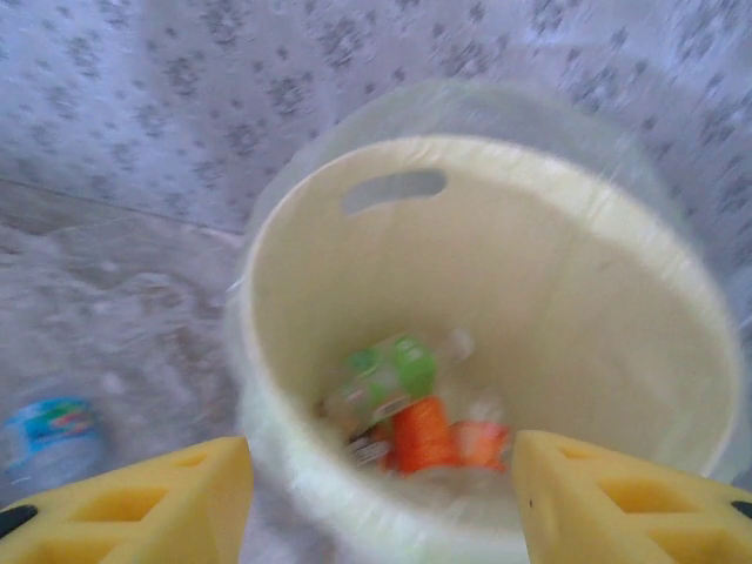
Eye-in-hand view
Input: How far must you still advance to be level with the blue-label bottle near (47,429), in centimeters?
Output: About 23.9 centimeters
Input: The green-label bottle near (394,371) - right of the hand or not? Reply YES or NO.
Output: YES
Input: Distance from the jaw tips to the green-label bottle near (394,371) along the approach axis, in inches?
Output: About 10.5 inches
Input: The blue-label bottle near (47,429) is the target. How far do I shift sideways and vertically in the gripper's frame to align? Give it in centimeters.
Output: 29.2 centimeters to the left; 21.7 centimeters down
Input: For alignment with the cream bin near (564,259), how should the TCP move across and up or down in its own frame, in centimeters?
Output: 14.5 centimeters to the right; 6.3 centimeters down
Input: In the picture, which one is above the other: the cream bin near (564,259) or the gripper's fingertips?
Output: The cream bin near (564,259)
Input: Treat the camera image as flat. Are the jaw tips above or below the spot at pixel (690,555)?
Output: Above
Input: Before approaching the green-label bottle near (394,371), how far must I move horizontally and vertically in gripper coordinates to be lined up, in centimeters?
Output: 1.5 centimeters to the right; 17.5 centimeters down
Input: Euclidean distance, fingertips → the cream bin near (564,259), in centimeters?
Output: About 30.5 centimeters
